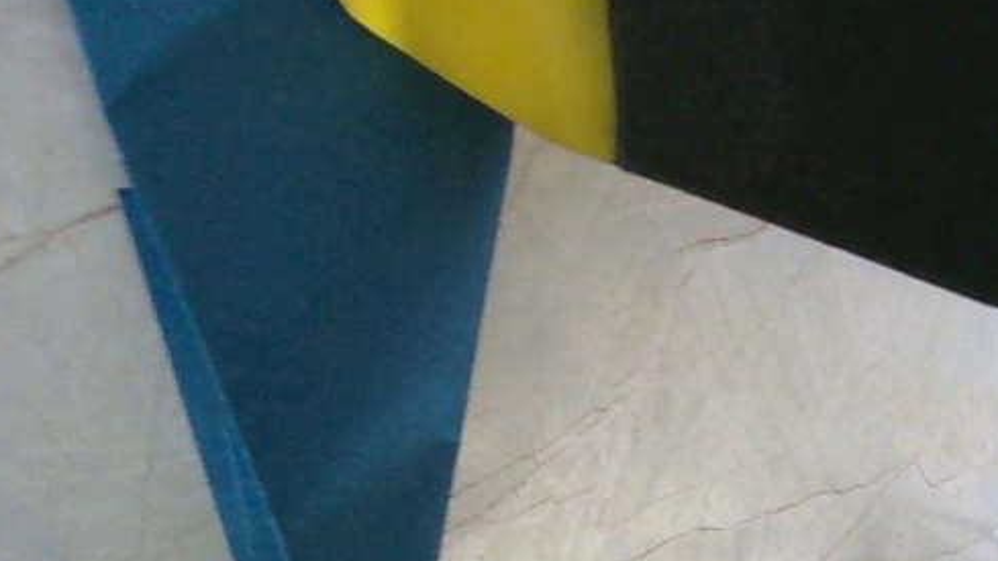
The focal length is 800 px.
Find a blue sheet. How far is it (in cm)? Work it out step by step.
Position in the image: (315, 194)
Edges: (167, 338), (491, 245)
Span in the image = √((491 - 167)² + (338 - 245)²) = 337 px
True span ≈ 3.7 cm
Distance = focal length · true span / span in the image = 800 · 3.7 / 337 = 8.8 cm
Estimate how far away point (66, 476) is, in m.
0.074
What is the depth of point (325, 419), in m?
0.089
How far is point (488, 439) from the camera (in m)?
0.106
